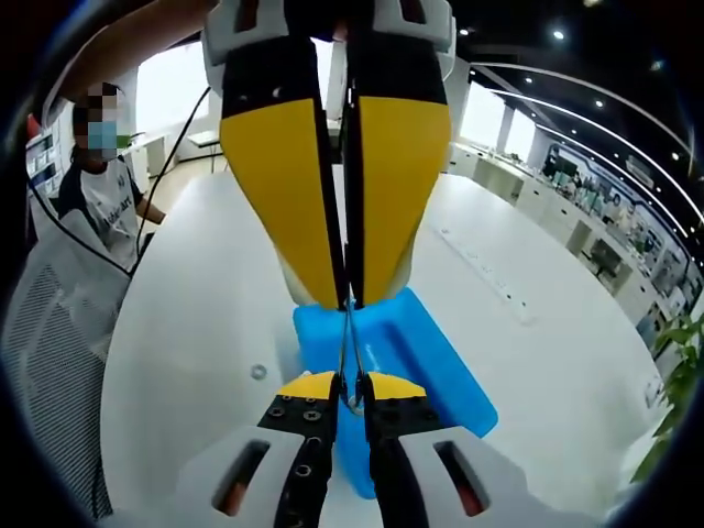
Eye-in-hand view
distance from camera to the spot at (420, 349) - 0.22 m
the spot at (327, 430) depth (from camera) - 0.06 m
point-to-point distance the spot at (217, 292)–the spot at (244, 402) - 0.15 m
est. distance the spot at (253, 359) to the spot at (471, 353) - 0.24 m
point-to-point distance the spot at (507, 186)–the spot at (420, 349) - 3.24 m
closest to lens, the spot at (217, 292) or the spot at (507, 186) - the spot at (217, 292)
